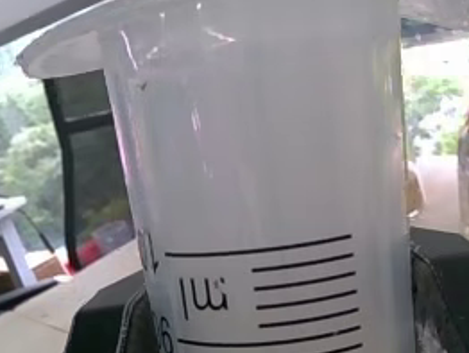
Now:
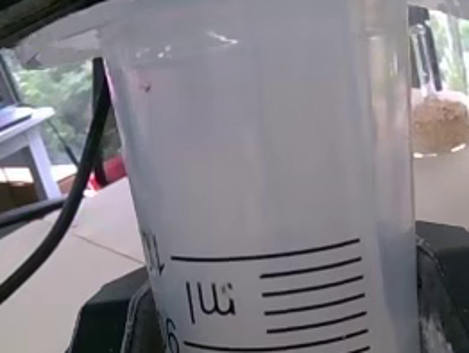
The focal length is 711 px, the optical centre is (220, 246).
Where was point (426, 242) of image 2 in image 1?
on the gripper
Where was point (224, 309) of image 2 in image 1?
moved
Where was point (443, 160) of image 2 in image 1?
hidden
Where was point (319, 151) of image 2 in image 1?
moved
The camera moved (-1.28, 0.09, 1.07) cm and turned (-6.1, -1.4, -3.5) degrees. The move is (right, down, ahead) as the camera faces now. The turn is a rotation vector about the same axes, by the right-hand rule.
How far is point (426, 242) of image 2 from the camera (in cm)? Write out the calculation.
In image 1: it moves with the camera, so can't triangulate
Estimated depth ~ 8.6 cm
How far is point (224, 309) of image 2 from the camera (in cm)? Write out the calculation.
In image 1: it moved, so can't triangulate
Estimated depth ~ 7.8 cm
